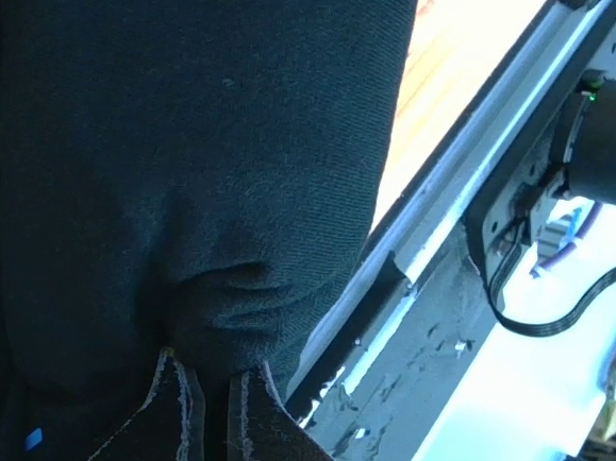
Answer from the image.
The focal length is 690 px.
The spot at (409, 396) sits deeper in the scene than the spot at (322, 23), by 21 cm.
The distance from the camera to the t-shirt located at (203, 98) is 12 cm.
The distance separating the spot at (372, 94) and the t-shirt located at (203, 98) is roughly 3 cm.
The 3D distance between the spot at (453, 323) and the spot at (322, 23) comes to 25 cm.
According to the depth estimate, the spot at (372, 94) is 13 cm from the camera.
